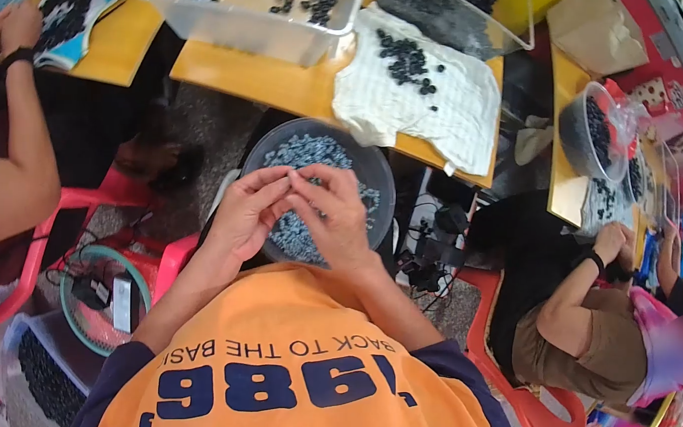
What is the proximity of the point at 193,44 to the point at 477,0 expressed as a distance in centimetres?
61.0

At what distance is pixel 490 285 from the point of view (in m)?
0.794

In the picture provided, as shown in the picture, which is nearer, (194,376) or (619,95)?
(194,376)

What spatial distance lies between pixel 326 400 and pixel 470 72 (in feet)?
1.945

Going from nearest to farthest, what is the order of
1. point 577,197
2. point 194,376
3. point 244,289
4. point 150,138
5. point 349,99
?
point 194,376 < point 244,289 < point 349,99 < point 577,197 < point 150,138

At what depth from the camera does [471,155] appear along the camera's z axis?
1.692 feet

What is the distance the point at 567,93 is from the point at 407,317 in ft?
2.227

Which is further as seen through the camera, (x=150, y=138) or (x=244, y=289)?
(x=150, y=138)

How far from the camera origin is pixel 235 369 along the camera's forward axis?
0.218 meters

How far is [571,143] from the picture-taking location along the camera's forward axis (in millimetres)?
524

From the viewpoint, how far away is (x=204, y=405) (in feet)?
0.590

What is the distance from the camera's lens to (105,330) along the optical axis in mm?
525

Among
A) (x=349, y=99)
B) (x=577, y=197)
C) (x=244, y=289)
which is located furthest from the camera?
(x=577, y=197)

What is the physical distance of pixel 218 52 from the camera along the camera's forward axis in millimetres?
414

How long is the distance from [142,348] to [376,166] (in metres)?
0.431

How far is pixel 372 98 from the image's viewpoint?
0.474 meters

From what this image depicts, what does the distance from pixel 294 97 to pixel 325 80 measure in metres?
0.061

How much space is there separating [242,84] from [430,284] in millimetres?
668

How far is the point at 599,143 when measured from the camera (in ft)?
1.823

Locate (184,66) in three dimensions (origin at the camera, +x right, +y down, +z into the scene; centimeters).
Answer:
(-24.9, -23.0, 39.8)

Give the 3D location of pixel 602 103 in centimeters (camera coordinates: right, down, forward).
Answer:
(71.7, -28.6, 56.8)

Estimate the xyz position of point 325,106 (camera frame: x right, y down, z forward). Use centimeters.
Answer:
(-2.5, -16.4, 45.3)

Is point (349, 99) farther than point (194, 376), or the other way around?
point (349, 99)
